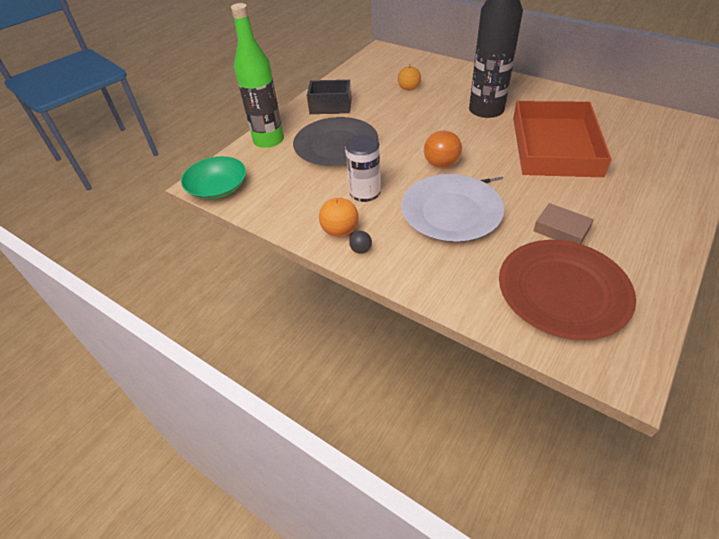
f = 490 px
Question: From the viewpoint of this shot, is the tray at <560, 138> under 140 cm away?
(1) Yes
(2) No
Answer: (1) Yes

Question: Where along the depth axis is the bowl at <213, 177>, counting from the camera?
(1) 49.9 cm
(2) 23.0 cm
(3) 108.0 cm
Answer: (3) 108.0 cm

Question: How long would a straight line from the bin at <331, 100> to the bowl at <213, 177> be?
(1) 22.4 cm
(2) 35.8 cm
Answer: (2) 35.8 cm

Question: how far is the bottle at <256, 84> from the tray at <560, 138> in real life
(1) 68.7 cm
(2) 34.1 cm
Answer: (1) 68.7 cm

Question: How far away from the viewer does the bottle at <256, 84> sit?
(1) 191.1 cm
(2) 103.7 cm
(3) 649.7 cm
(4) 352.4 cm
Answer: (2) 103.7 cm

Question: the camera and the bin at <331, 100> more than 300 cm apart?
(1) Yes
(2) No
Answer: (2) No

